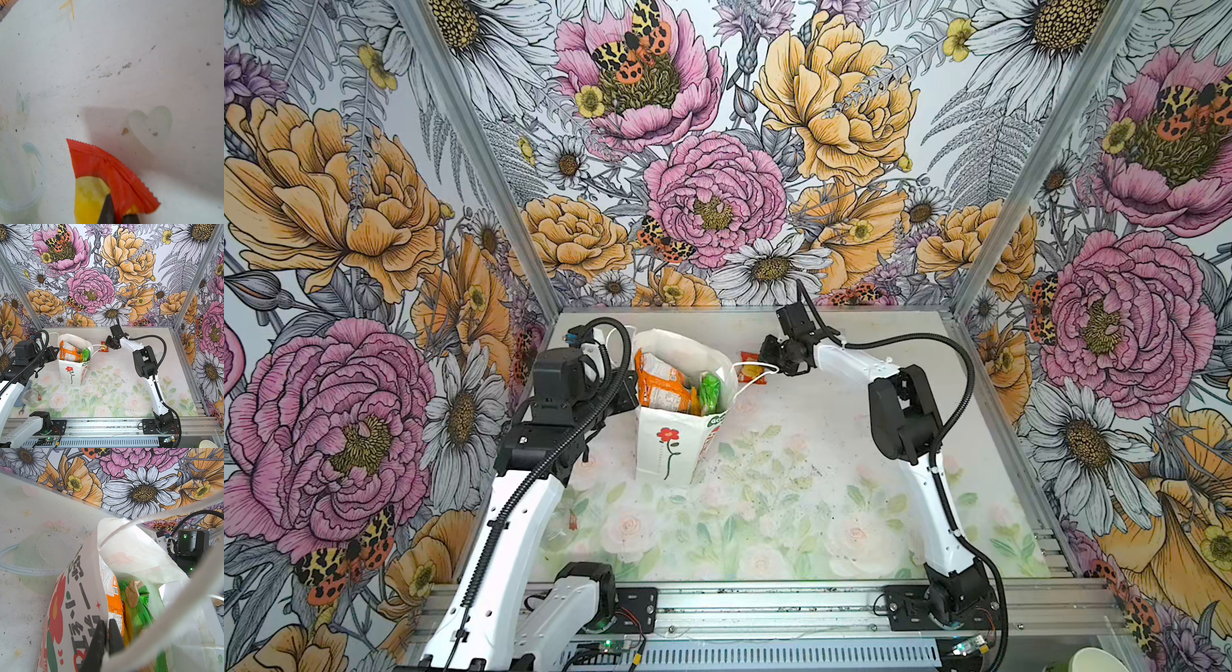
depth of the spot at <134, 21>	110 mm
the spot at <172, 72> distance from lens	96 mm
the spot at <129, 98> compared to the spot at <180, 58>, nearer	The spot at <180, 58>
